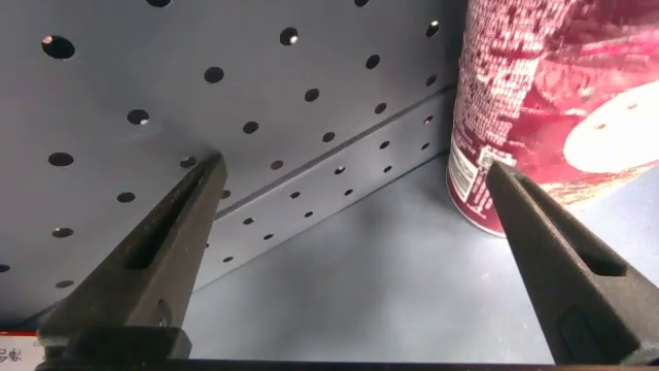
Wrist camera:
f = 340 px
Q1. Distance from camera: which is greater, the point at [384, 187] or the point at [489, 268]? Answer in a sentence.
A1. The point at [384, 187] is more distant.

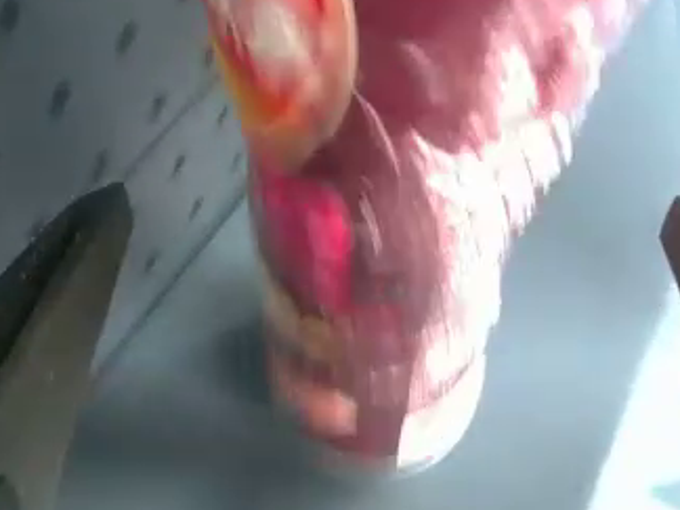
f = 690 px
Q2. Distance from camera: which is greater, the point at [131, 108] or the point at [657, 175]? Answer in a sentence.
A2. The point at [657, 175] is more distant.

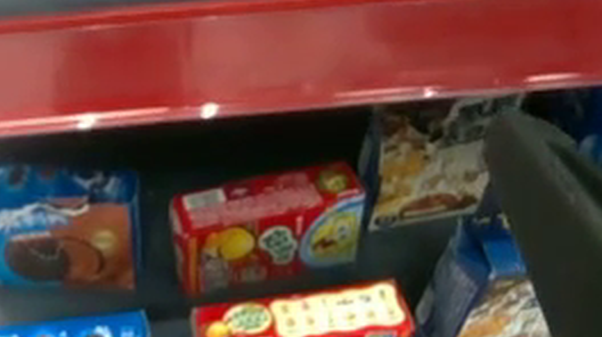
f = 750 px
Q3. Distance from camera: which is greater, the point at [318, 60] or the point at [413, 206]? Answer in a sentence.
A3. The point at [413, 206] is more distant.

